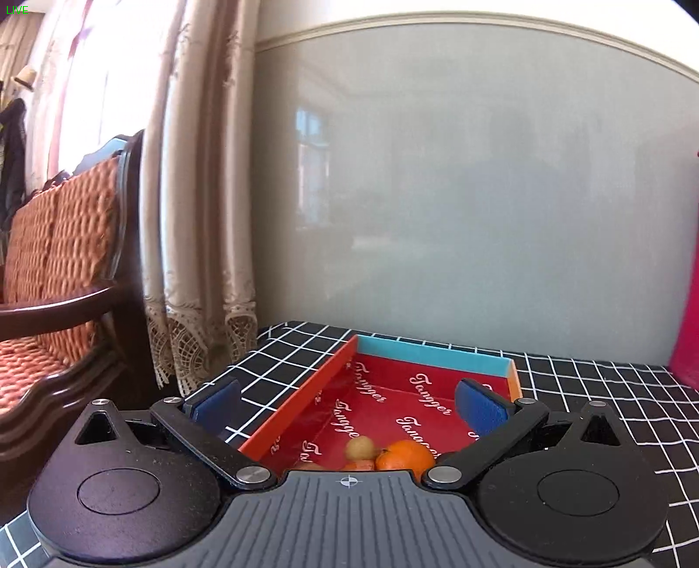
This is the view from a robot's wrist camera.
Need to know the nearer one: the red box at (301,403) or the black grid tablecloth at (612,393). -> The red box
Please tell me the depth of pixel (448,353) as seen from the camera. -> 31.5 cm
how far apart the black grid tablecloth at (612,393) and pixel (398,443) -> 32.1 cm
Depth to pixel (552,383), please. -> 34.7 cm
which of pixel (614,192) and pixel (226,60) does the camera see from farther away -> Pixel (226,60)
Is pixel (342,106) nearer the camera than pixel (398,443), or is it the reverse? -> Pixel (398,443)
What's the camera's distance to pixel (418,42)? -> 40.4 cm
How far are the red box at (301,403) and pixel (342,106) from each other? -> 47.2 cm
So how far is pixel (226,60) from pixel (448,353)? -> 58.3 cm
